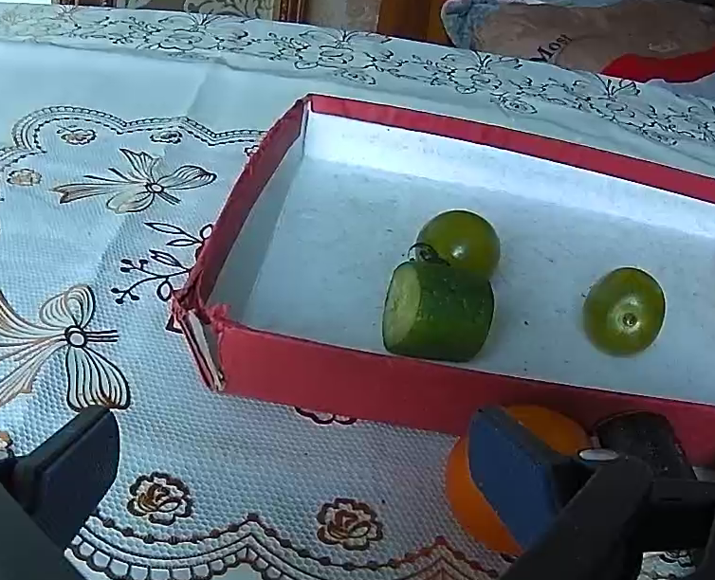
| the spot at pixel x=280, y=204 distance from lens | 32 centimetres |
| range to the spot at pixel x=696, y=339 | 29 centimetres |
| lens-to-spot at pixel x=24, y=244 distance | 27 centimetres |
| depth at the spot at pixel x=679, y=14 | 155 centimetres |
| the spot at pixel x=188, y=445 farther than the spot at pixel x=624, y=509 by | 12 centimetres |
